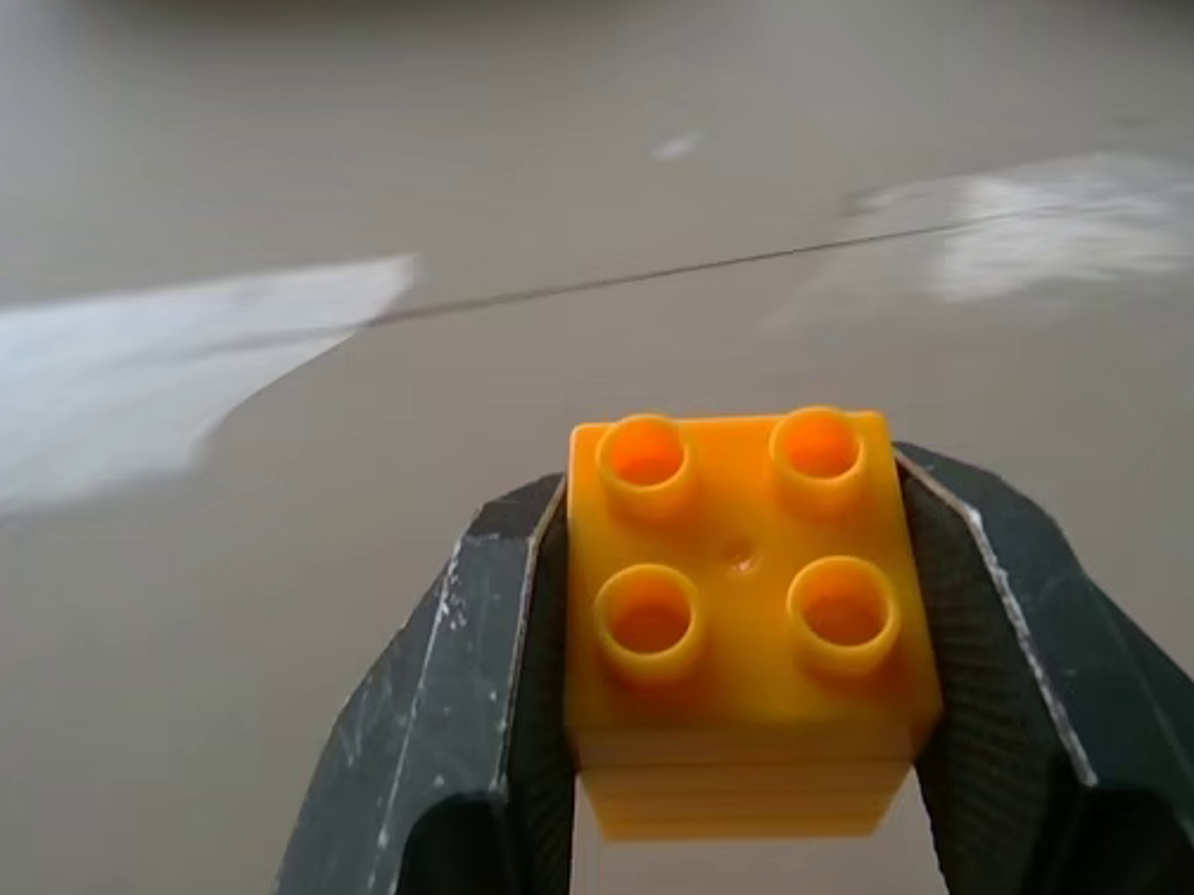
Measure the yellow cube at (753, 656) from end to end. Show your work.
Actual size ≈ 4.1 cm
Edge pixels: (747, 415), (758, 835)
Apparent size = sqrt((758 - 747)^2 + (835 - 415)^2) = 420 px
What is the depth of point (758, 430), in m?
0.09
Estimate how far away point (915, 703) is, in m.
0.08
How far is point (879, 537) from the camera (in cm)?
8.6
